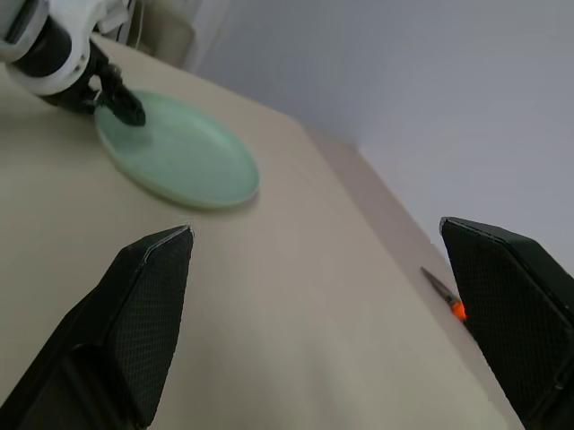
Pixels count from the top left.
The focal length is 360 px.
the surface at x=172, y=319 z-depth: 8.2 centimeters
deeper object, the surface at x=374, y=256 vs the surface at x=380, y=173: the surface at x=380, y=173
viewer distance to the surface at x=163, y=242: 8.2 centimeters
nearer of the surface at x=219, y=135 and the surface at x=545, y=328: the surface at x=545, y=328
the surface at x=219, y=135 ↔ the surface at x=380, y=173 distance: 42.9 centimeters
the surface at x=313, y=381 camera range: 27.6 centimeters
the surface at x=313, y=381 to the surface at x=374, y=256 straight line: 24.7 centimeters
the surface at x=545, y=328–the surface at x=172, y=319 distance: 7.5 centimeters
